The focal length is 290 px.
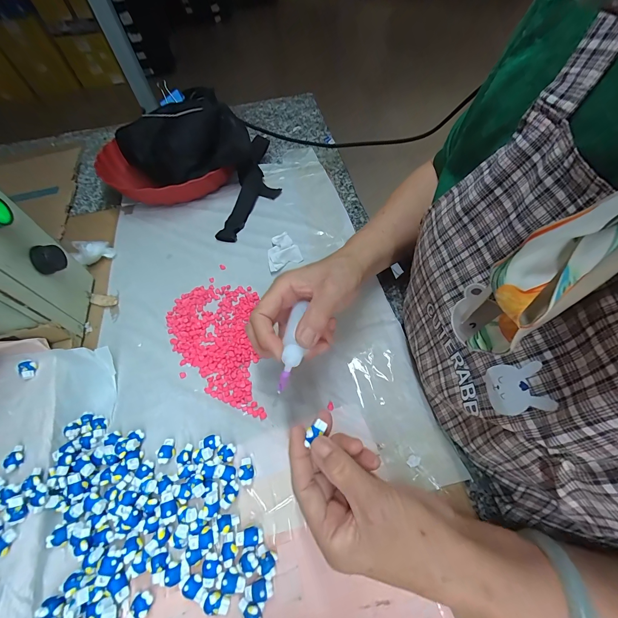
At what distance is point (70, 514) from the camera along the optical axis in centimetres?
25.7

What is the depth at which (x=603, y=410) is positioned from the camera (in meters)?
0.146

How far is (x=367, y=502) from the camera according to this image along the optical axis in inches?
7.13

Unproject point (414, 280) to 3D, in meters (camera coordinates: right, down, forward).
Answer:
(0.103, -0.028, 0.284)

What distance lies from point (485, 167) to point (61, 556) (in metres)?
0.470

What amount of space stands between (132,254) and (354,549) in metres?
0.454

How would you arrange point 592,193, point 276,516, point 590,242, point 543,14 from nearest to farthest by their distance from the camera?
point 590,242, point 592,193, point 543,14, point 276,516

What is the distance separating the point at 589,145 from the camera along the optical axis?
0.162 m

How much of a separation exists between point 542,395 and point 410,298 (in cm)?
13.7

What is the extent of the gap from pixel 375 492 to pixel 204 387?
0.680 feet

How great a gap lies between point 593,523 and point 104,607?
339mm

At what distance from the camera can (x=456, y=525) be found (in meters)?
0.188

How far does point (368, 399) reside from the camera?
30.1 cm

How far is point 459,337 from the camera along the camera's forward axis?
22.6cm

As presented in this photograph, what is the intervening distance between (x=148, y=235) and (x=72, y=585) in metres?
0.411

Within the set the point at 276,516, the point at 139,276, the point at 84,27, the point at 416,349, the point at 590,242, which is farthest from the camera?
the point at 84,27

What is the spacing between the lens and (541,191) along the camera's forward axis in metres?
0.183

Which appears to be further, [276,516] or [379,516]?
[276,516]

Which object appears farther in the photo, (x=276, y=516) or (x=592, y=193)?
(x=276, y=516)

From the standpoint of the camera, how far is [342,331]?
0.338 meters

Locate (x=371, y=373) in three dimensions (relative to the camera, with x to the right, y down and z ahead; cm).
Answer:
(6.7, 6.9, 31.1)

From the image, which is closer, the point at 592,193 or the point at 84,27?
the point at 592,193

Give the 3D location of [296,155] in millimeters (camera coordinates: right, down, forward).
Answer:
(-25, -300, 570)
